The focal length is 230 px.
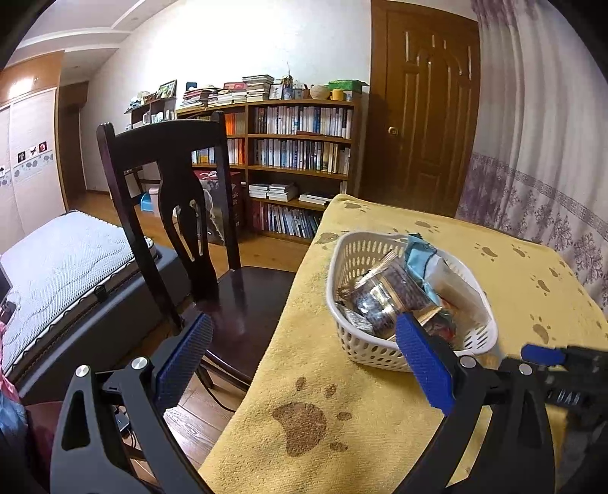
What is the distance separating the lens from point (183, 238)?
0.607m

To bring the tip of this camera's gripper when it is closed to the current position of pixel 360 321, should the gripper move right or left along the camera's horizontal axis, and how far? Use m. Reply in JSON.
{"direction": "right", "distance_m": 0.043}

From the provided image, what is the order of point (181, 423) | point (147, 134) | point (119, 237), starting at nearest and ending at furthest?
point (147, 134) < point (181, 423) < point (119, 237)

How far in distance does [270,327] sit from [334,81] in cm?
153.8

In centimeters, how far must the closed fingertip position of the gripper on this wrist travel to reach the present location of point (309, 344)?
9.0

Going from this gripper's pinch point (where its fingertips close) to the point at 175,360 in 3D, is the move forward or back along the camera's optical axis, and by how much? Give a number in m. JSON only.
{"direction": "back", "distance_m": 0.060}

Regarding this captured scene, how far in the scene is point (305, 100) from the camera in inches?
53.71

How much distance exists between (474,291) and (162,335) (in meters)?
1.255

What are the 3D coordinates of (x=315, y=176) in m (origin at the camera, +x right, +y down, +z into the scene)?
(0.110, -0.569, 1.775)

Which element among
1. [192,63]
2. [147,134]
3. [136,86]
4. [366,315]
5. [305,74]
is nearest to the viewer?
[366,315]

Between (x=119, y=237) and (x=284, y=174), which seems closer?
(x=119, y=237)

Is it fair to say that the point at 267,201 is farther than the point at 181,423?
Yes

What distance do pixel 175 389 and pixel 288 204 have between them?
1756 mm

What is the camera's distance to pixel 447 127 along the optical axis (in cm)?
129.1

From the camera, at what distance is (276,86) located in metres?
1.409

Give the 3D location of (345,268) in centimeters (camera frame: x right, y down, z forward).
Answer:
(4.9, 2.2, 26.2)

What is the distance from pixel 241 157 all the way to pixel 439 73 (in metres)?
1.717

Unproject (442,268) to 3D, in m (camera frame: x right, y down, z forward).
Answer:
(0.125, 0.017, 0.181)

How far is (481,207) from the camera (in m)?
1.147

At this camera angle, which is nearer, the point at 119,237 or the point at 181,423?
the point at 181,423

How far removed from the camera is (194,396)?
2.424 feet

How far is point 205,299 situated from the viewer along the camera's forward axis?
671 mm

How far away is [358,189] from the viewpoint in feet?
5.766

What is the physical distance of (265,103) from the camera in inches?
57.09

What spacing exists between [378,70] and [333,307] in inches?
71.15

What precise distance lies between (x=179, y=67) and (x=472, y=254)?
2892mm

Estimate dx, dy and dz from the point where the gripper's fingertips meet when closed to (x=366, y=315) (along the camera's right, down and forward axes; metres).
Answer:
(0.053, 0.019, 0.050)
